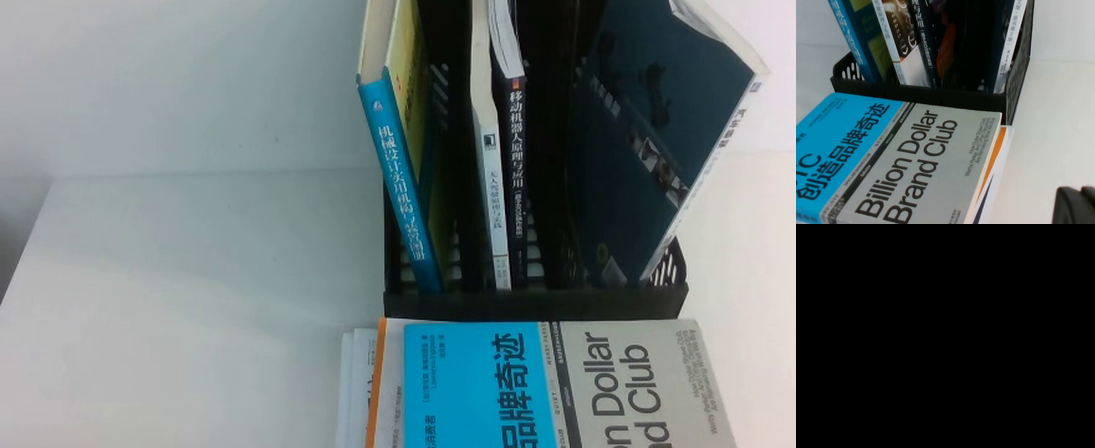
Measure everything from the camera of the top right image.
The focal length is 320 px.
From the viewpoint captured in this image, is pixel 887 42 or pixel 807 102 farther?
pixel 807 102

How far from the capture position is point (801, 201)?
297 mm

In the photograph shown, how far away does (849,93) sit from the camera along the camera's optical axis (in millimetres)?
444

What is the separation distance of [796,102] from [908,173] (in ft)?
1.149

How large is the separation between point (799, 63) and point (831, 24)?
11.3 cm

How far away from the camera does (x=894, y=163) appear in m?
0.324

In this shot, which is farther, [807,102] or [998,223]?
[807,102]

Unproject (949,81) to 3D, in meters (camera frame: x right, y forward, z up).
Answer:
(0.005, 0.436, 0.041)

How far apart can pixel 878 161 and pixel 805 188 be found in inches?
2.83

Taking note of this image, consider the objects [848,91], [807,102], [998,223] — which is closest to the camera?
[998,223]

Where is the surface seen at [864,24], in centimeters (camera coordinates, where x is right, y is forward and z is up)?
(-10.7, 43.6, 11.5)

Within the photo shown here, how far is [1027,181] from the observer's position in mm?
393

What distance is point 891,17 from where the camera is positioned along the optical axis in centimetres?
40.7

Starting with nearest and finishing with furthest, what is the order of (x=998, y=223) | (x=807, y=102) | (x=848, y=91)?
(x=998, y=223) → (x=848, y=91) → (x=807, y=102)

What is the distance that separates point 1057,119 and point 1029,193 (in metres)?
0.150

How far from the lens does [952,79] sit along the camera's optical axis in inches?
17.54

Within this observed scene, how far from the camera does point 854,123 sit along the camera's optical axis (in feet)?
1.267

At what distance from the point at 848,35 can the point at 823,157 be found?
0.169 meters

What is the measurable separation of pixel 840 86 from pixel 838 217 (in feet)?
0.702

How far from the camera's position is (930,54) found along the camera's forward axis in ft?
1.602

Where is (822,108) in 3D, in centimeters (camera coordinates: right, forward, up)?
(-15.8, 41.7, 0.4)

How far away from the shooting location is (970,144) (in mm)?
335

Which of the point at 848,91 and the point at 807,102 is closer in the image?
the point at 848,91
